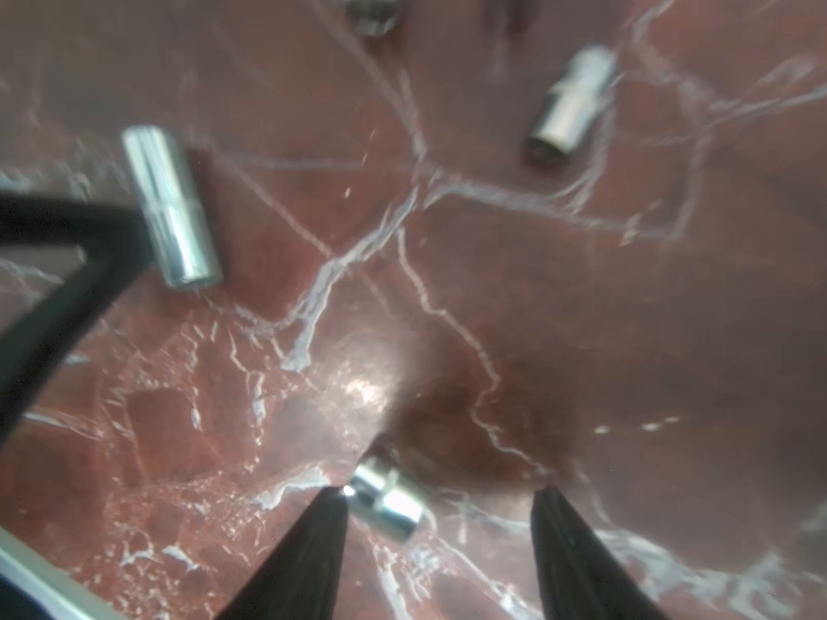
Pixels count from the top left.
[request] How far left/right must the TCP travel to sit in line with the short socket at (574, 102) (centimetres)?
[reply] right 3.8
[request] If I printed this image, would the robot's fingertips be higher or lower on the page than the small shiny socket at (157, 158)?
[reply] Lower
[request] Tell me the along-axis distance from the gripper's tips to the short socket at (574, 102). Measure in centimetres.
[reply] 5.0
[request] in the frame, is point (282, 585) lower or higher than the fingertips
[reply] Lower
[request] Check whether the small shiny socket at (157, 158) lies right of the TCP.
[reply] No
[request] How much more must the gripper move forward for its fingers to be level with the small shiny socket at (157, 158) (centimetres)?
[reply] 5.8
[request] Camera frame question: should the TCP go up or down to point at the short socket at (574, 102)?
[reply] up
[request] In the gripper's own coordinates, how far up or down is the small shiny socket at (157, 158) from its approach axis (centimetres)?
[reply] up 7.7
